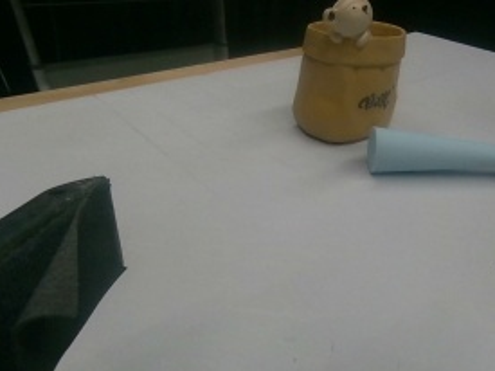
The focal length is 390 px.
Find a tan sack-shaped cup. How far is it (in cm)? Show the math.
Location: (344, 99)
Endpoints: (337, 143), (354, 44)
Size in pixels = sqrt((354 - 337)^2 + (143 - 44)^2) = 100 px
Actual size ≈ 7.1 cm
Depth = focal length * actual size / size in pixels = 390 * 7.1 / 100 = 27.7 cm
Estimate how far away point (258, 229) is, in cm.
21.5
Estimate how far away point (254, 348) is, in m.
0.154
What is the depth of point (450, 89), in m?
0.422
